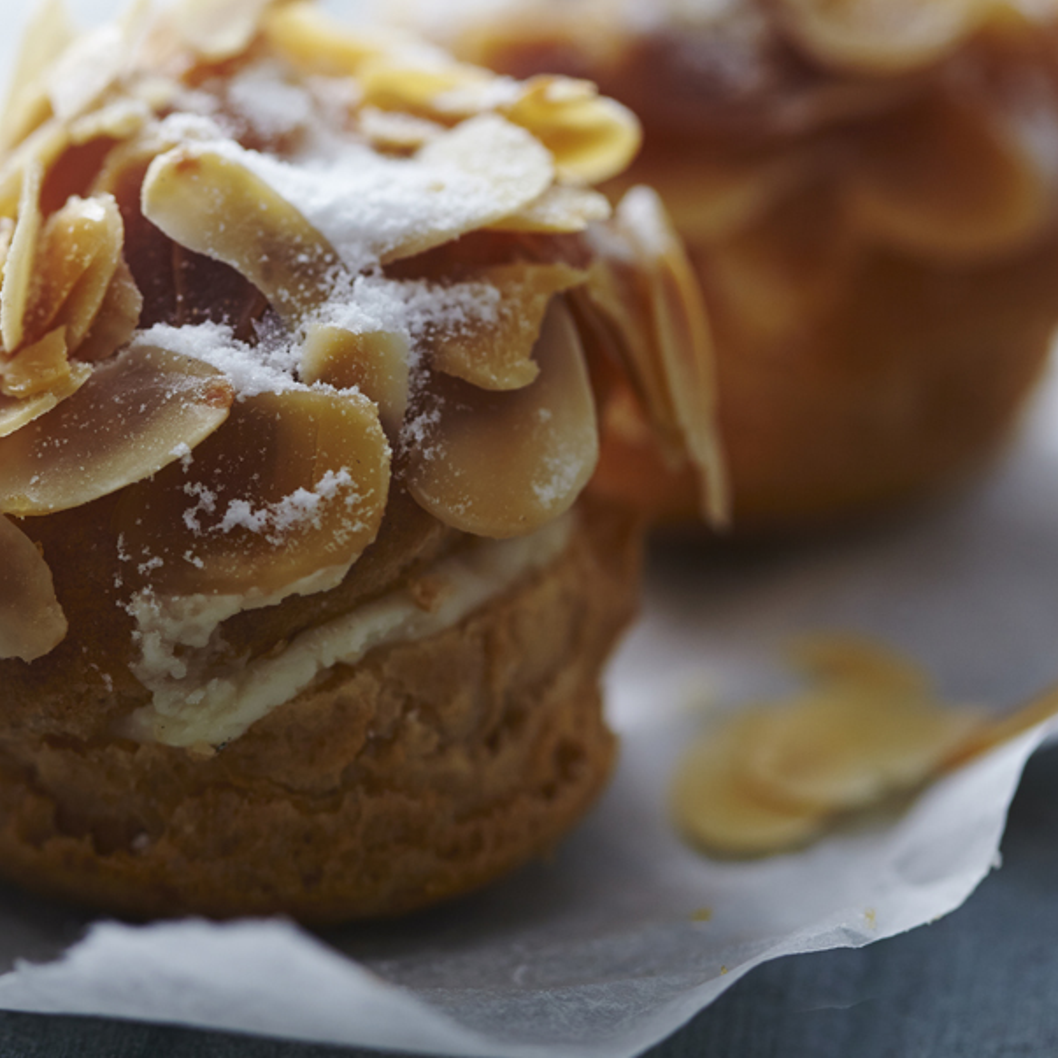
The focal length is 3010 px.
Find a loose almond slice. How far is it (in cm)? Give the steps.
Pixel: (662, 339)
Opposite edges: (625, 195), (722, 523)
Apparent size = sqrt((722 - 625)^2 + (523 - 195)^2) = 342 px
Actual size: about 2.2 cm
Depth = focal length * actual size / apparent size = 3010 * 2.2 / 342 = 19.4 cm
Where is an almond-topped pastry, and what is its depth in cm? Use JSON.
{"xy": [214, 469], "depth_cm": 17.2}
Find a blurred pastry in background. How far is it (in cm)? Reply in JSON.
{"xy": [836, 120], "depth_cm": 22.4}
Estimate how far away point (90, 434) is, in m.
0.17
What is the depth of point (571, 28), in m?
0.22
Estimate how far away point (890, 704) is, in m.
0.22
